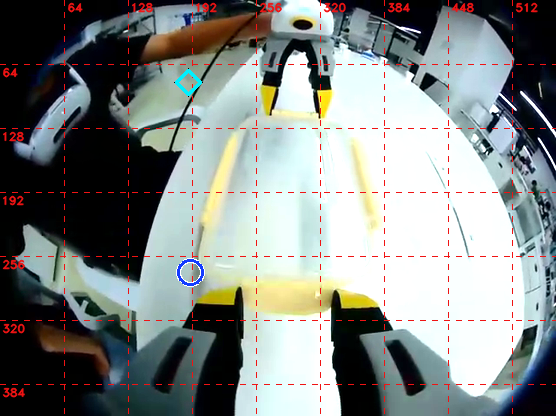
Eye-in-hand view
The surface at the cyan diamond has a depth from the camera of 206 cm.
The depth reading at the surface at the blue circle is 19 cm.
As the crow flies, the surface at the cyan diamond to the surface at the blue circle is 318 cm.
